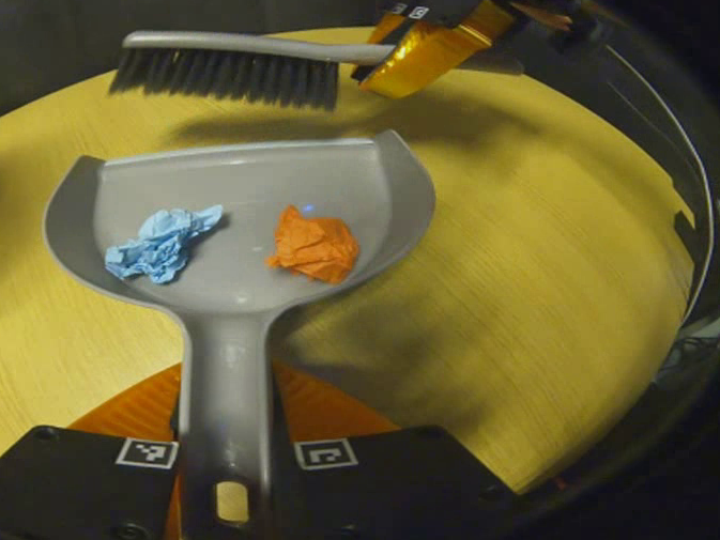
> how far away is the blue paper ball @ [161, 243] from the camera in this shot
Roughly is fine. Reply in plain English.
Close to 161 millimeters.
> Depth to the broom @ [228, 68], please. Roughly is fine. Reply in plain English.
That's 159 millimeters.
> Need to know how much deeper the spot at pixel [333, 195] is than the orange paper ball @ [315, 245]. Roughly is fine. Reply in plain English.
Something like 38 millimeters.
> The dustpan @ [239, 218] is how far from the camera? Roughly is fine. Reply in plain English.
193 millimeters.
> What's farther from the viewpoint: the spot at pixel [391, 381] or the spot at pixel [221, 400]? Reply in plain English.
The spot at pixel [391, 381] is deeper.
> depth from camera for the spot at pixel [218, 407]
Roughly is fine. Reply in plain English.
Looks like 106 millimeters.
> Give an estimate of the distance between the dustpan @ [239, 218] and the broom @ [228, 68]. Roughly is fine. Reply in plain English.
Around 108 millimeters, point to point.
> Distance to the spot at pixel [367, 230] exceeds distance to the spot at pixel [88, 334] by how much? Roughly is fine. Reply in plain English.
by 68 millimeters
